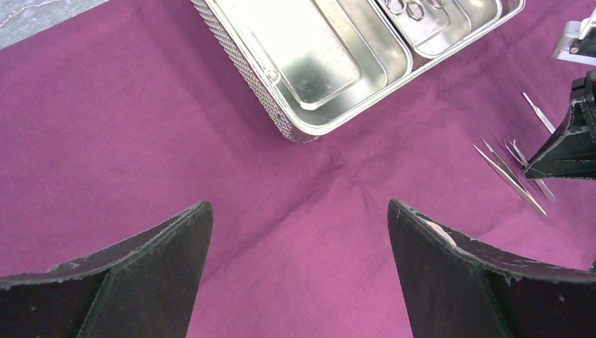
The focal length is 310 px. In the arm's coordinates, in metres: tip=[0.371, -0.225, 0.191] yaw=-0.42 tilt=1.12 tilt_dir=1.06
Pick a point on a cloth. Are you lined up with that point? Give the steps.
Cloth: pixel (139, 134)
Spot straight below the gripper: (269, 226)
Offset right in the picture: about -0.133 m
Offset up in the picture: about 0.090 m
Picture right, in the arm's axes = (cos(yaw), sin(yaw)) = (cos(-0.42), sin(-0.42)) = (0.913, -0.408)
Picture up, in the arm's axes = (-sin(yaw), cos(yaw)) = (0.408, 0.913)
Move = offset right * picture right + offset up * picture up = -0.133 * (0.913, -0.408) + 0.090 * (0.408, 0.913) = (-0.085, 0.136) m
Goal = tip + move = (0.371, -0.225) + (-0.085, 0.136) = (0.286, -0.089) m
Distance to move = sqrt((-0.085)^2 + 0.136^2) = 0.160 m
Lined up (within 0.02 m)? 0.160 >= 0.02, so no
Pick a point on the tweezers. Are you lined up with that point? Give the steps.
Tweezers: pixel (502, 169)
Spot straight below the gripper: (269, 226)
Offset right in the picture: about 0.301 m
Offset up in the picture: about 0.074 m
Picture right, in the arm's axes = (cos(yaw), sin(yaw)) = (cos(-0.42), sin(-0.42)) = (0.913, -0.408)
Picture up, in the arm's axes = (-sin(yaw), cos(yaw)) = (0.408, 0.913)
Move = offset right * picture right + offset up * picture up = 0.301 * (0.913, -0.408) + 0.074 * (0.408, 0.913) = (0.305, -0.055) m
Goal = tip + move = (0.371, -0.225) + (0.305, -0.055) = (0.676, -0.280) m
Distance to move = sqrt(0.305^2 + (-0.055)^2) = 0.310 m
Lined up (within 0.02 m)? 0.310 >= 0.02, so no
